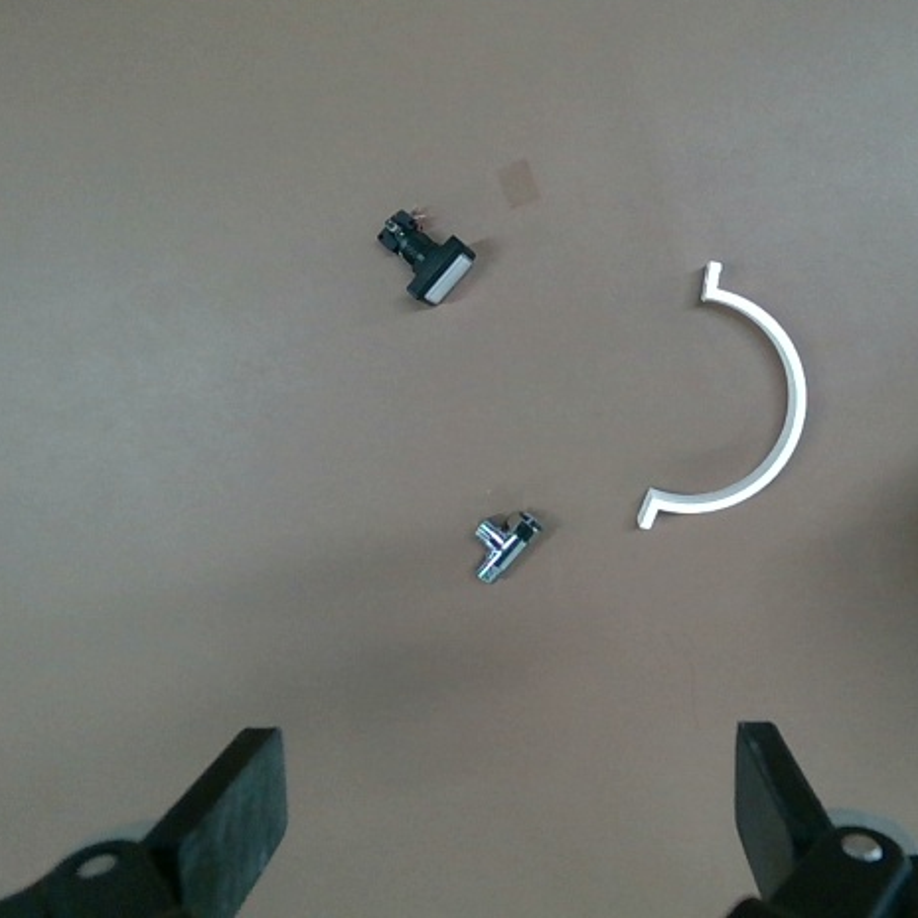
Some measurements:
> Determine the left-right offset of the small silver metal fitting seen at (506, 547) from the fingertips. Measure in cm.
3.2 cm to the left
> Depth estimate for the small silver metal fitting seen at (506, 547), please. Measure in cm.
56.0 cm
